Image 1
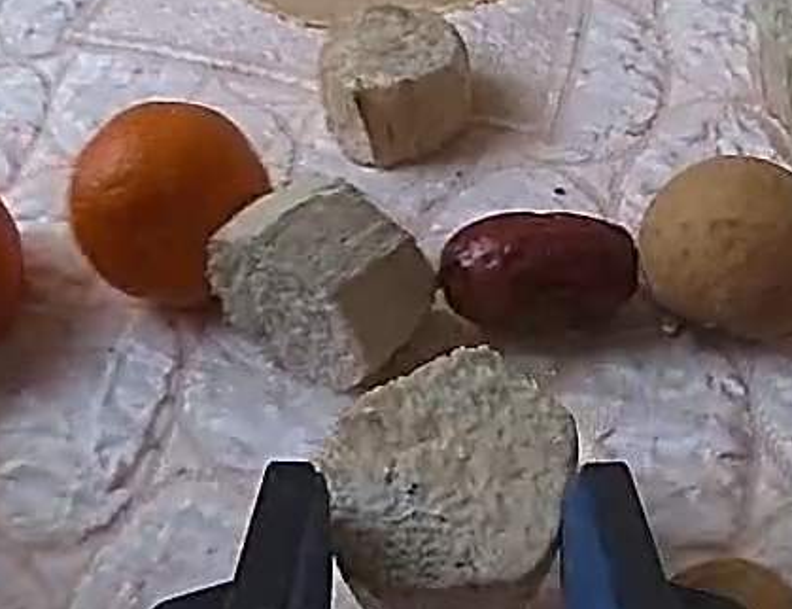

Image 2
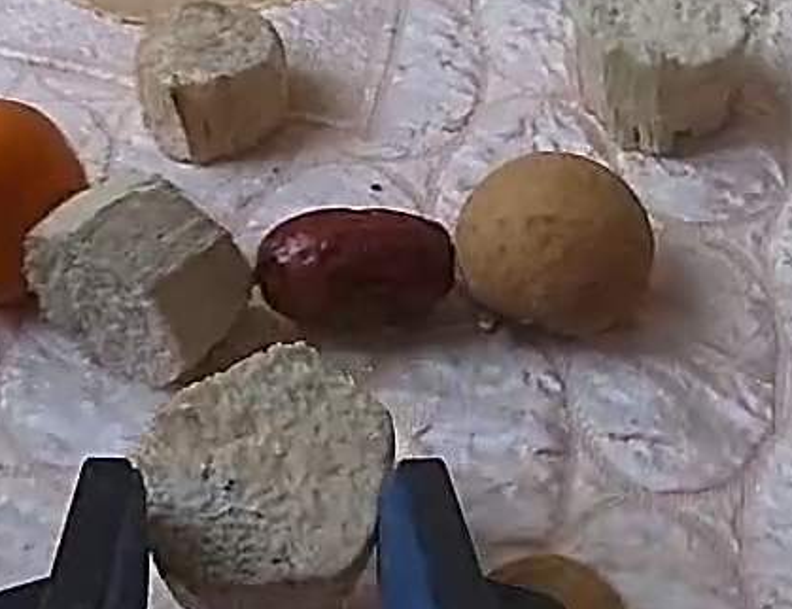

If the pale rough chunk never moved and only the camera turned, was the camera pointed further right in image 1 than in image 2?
No
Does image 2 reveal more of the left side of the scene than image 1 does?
No
